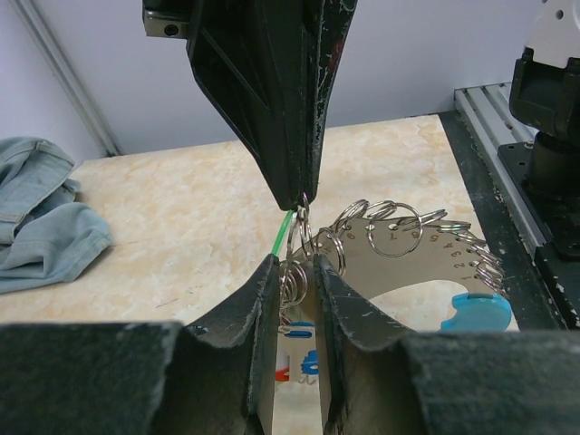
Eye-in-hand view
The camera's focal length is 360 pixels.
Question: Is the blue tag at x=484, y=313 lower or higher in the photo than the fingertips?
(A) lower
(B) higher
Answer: A

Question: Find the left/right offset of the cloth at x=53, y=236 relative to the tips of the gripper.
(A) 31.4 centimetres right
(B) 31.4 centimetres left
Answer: B

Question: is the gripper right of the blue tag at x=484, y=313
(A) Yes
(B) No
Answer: B

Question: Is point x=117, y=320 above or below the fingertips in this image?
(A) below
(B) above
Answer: A

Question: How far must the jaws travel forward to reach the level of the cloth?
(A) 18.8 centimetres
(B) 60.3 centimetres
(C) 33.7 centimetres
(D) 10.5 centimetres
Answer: A

